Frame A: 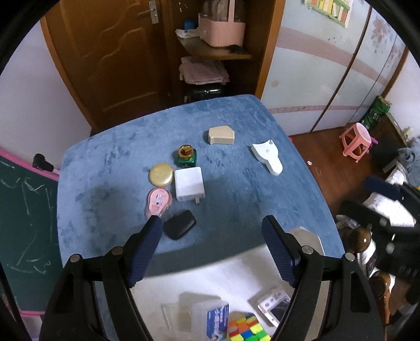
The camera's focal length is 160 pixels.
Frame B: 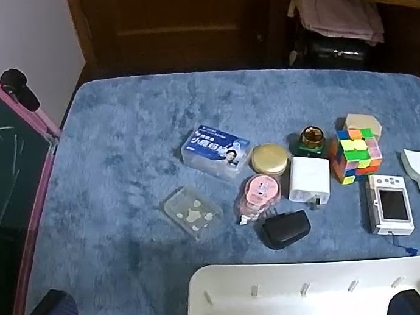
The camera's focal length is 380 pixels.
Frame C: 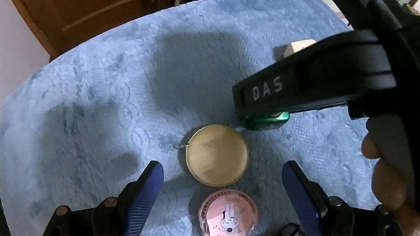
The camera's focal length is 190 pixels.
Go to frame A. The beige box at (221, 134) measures 6.0 cm across.
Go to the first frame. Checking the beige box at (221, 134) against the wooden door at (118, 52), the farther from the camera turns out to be the wooden door.
